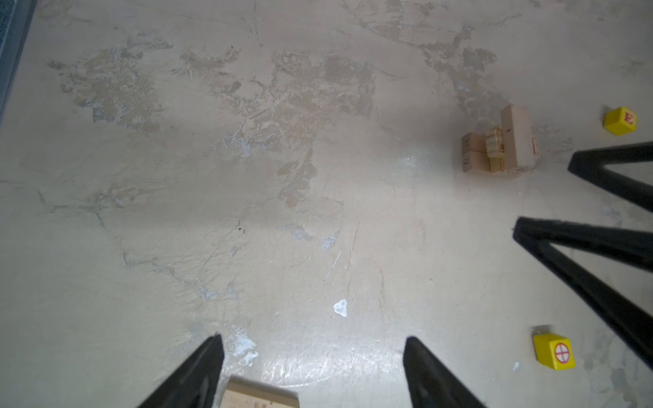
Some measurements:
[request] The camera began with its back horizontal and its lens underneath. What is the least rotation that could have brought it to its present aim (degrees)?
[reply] 15
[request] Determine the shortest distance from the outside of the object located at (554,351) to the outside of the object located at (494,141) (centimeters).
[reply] 21
